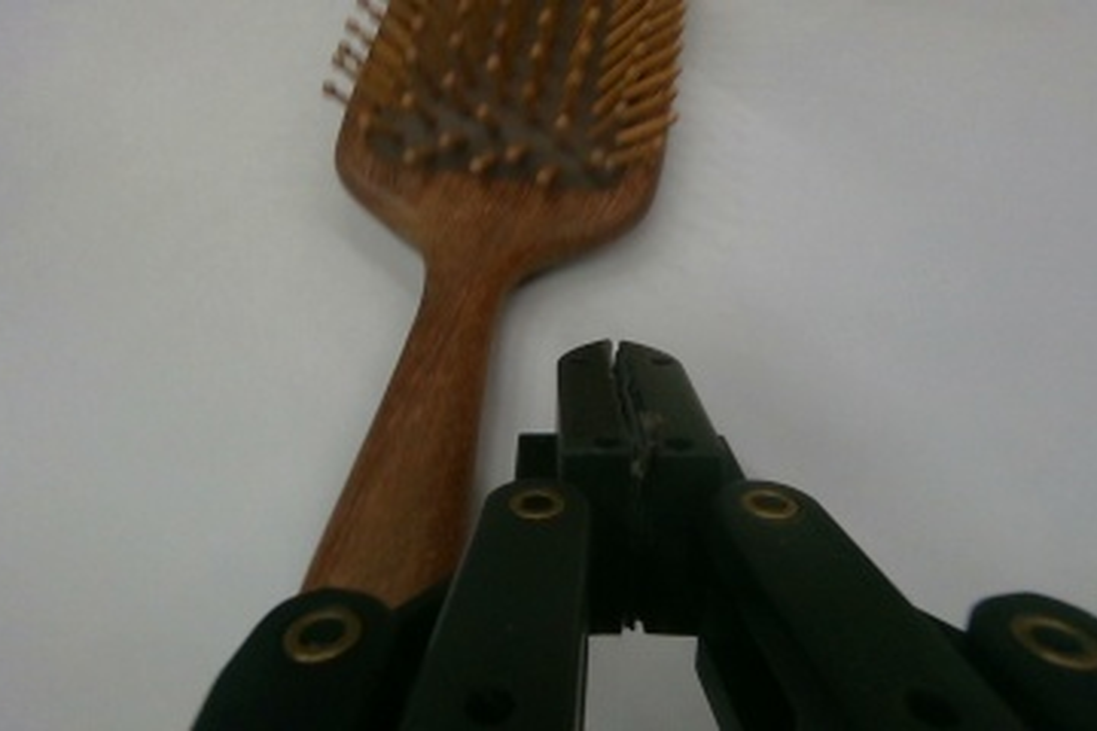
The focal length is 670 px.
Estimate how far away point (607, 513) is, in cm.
8.0
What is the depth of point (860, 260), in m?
0.172
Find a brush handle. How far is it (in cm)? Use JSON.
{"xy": [394, 540], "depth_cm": 12.2}
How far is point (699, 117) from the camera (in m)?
0.192
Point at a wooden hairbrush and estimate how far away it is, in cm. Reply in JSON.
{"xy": [510, 98], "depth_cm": 16.6}
